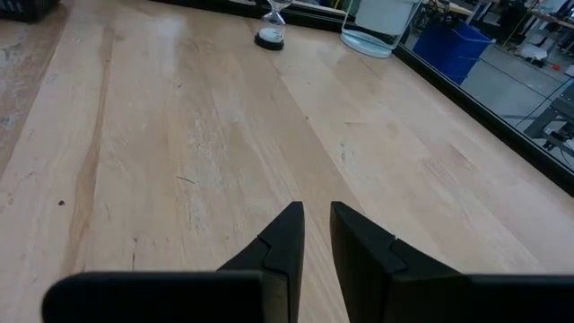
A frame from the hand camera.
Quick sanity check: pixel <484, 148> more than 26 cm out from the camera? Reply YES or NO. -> YES.
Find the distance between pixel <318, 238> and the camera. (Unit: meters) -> 0.205 m.
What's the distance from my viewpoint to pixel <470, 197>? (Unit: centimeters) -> 29.2 cm.
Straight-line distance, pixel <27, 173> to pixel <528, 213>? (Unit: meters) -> 0.433 m.
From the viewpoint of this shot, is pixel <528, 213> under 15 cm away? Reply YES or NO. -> NO.
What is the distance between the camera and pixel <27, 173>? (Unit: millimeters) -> 181 mm.
